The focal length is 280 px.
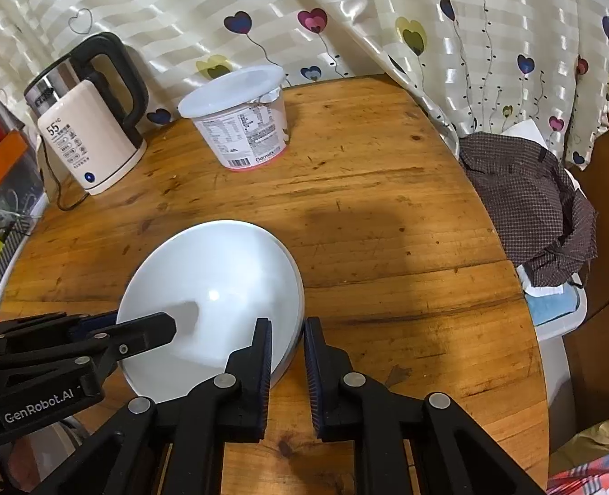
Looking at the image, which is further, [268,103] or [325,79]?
[325,79]

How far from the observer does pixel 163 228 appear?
0.881 feet

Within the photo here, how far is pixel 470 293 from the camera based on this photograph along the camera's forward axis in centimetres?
16.5

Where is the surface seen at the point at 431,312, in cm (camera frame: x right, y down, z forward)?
(8.4, 4.1, 16.5)

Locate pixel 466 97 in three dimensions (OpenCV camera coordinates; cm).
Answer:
(31.6, -28.5, 40.8)

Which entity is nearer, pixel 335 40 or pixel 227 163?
pixel 227 163

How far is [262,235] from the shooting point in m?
0.15

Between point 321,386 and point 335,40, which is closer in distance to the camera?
point 321,386

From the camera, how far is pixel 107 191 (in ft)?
1.19

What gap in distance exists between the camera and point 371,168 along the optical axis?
0.26 m

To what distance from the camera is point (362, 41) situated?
0.991 feet

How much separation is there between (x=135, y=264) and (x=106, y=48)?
0.32 m

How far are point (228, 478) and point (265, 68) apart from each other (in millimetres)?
371

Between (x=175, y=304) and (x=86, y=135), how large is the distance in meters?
0.34

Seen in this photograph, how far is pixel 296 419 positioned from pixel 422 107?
44.0 centimetres

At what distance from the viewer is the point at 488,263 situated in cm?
17.4

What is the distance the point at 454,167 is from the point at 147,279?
27.8cm

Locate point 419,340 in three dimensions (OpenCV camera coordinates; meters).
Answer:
(0.072, 0.057, 0.156)

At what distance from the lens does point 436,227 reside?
202 mm

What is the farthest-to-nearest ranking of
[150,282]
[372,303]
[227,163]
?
[227,163] → [372,303] → [150,282]

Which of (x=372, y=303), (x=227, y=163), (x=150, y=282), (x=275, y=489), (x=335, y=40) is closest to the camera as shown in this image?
(x=275, y=489)

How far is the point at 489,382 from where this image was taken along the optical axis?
128 mm

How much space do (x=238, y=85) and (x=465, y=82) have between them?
412 mm
